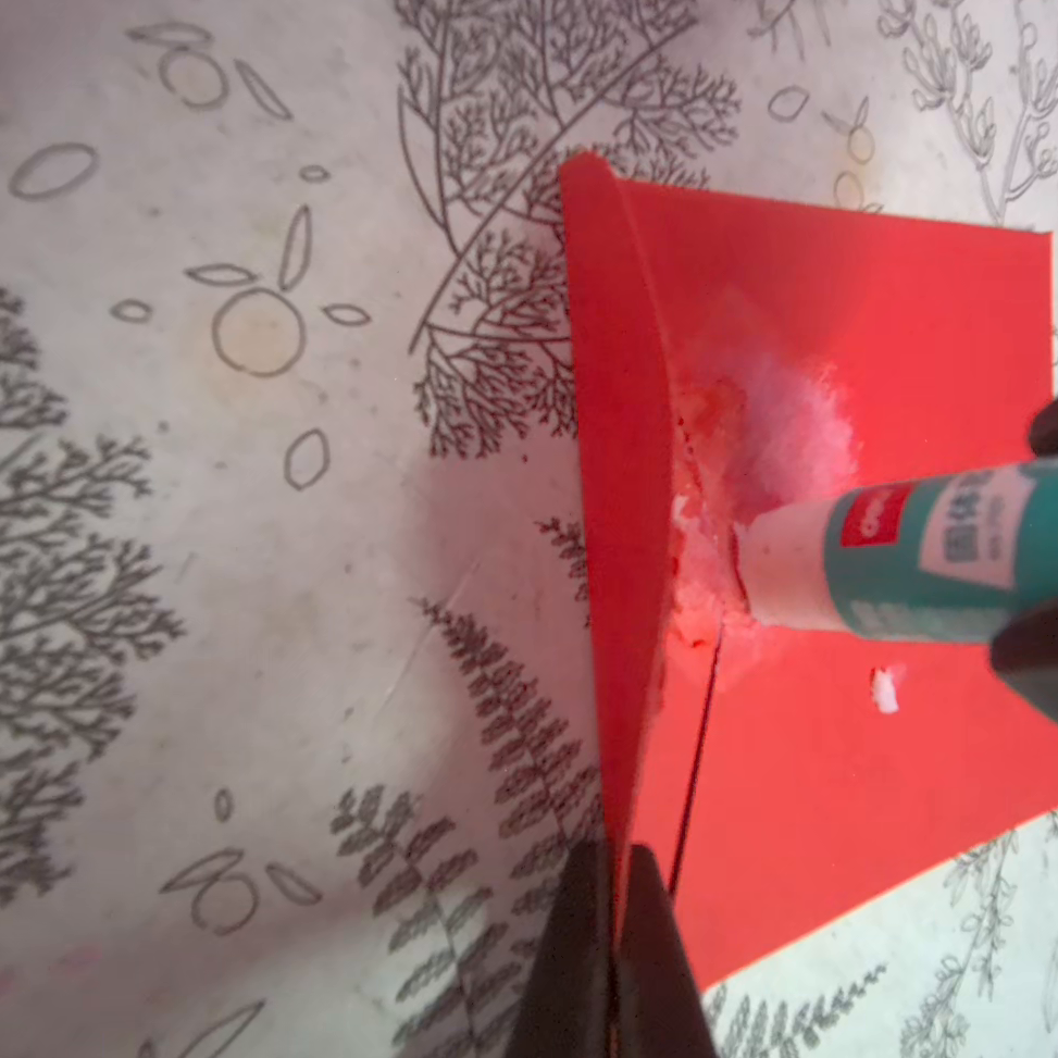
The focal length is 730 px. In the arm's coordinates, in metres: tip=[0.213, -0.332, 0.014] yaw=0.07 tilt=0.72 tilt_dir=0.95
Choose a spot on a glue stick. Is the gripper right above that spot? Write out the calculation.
Glue stick: pixel (968, 534)
Where the gripper would land: (618, 856)
Error right in the picture ≈ 0.014 m
Error up in the picture ≈ 0.041 m
Picture right, in the arm's axes = (cos(yaw), sin(yaw)) = (cos(0.07), sin(0.07)) = (0.998, 0.070)
Picture up, in the arm's axes = (-sin(yaw), cos(yaw)) = (-0.070, 0.998)
Move = error right * picture right + error up * picture up = 0.014 * (0.998, 0.070) + 0.041 * (-0.070, 0.998) = (0.011, 0.042) m
Target = tip + move = (0.213, -0.332) + (0.011, 0.042) = (0.224, -0.290) m
Length of the move = sqrt(0.011^2 + 0.042^2) = 0.043 m
Lined up (within 0.02 m)? 0.043 >= 0.02, so no
